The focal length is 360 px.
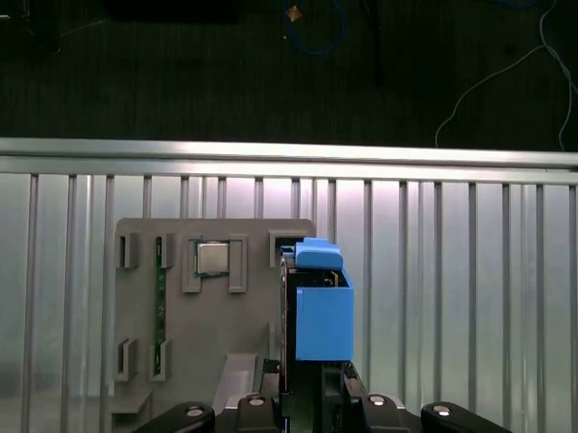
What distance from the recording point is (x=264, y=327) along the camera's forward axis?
1.222 ft

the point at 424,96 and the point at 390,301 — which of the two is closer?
the point at 390,301

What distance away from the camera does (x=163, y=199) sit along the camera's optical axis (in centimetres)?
37.7

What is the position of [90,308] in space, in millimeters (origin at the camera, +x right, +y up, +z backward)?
(-207, -91, -369)

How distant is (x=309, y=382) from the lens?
0.414 feet

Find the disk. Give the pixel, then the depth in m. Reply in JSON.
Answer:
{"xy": [318, 311], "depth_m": 0.122}

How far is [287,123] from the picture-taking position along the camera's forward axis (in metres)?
1.184

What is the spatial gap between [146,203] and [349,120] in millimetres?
947

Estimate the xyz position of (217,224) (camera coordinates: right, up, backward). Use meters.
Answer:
(-0.075, -0.004, -0.372)

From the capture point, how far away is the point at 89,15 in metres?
1.167

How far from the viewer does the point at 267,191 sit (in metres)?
0.384

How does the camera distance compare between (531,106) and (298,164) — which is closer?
(298,164)

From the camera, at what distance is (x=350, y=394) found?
0.384 ft

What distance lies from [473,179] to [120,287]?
398mm

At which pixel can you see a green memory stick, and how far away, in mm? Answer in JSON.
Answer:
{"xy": [160, 299], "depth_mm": 352}

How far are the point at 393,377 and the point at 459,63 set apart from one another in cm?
122.0

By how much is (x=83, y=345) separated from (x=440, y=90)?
1275 millimetres

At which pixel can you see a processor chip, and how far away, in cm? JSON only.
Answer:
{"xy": [214, 258], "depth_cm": 36.3}

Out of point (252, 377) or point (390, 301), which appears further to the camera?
point (390, 301)

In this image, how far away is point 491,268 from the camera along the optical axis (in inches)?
15.49
